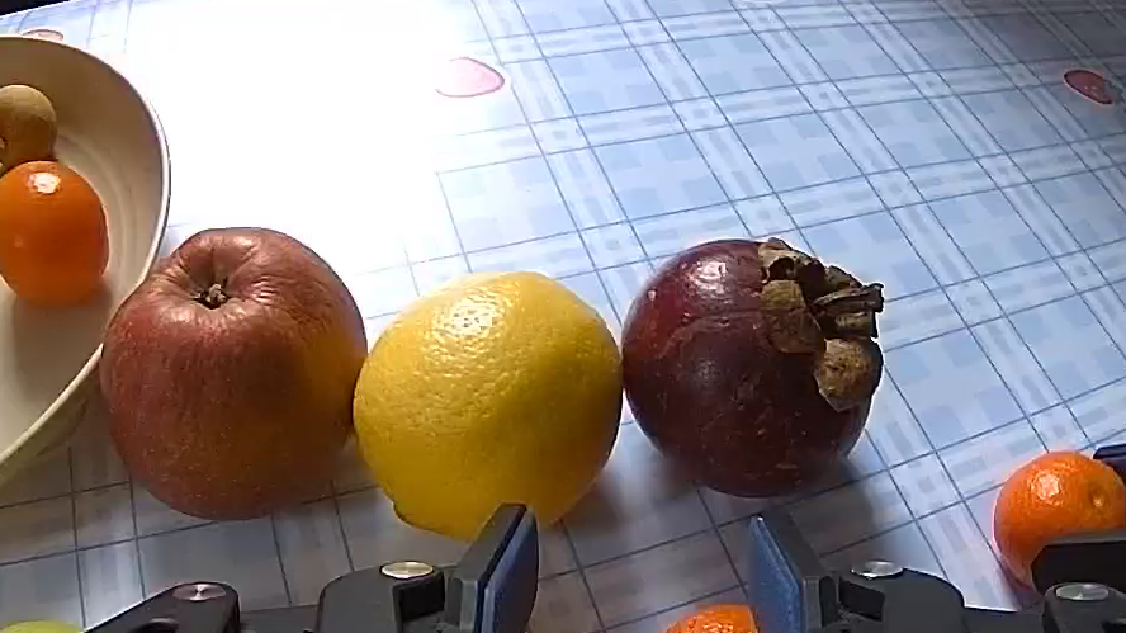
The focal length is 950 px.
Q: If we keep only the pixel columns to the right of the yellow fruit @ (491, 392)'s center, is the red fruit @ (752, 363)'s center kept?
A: yes
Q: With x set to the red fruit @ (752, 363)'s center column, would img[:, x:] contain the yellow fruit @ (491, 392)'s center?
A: no
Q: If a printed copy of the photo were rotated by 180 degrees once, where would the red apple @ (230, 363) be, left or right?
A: right
